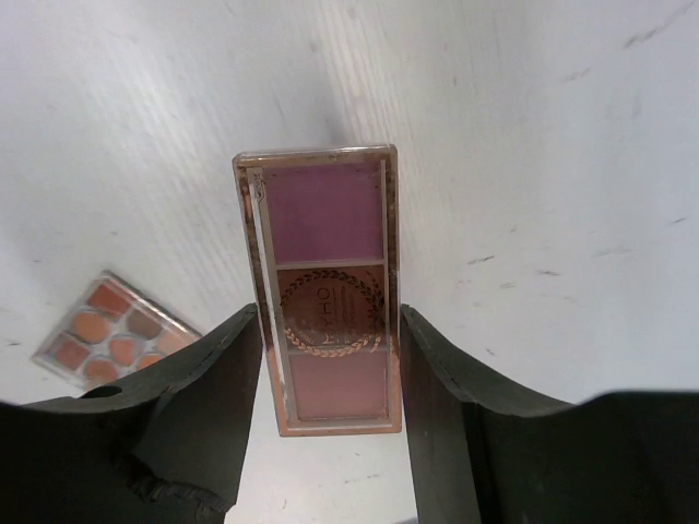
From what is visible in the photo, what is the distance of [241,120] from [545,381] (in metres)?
0.266

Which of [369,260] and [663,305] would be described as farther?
[663,305]

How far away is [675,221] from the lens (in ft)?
0.890

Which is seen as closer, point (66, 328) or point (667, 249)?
point (66, 328)

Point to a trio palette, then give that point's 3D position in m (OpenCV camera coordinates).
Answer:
(326, 206), at (-0.008, -0.019, 0.135)

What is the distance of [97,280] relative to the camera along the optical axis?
0.775 ft

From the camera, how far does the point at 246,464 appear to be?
299 millimetres

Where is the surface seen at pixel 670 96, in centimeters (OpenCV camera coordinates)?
(18.2, -9.8, 24.0)

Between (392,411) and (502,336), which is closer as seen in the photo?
(392,411)

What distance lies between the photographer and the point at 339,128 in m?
0.224

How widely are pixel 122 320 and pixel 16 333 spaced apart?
61mm

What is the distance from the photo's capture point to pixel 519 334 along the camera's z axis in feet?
0.944

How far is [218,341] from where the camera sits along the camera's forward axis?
0.107 m

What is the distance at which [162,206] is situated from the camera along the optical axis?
22.7 centimetres

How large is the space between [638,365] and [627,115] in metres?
0.183

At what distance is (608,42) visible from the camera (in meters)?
0.225

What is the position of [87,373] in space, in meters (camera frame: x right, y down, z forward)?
(-0.158, 0.064, 0.256)

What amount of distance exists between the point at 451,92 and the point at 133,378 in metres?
0.205
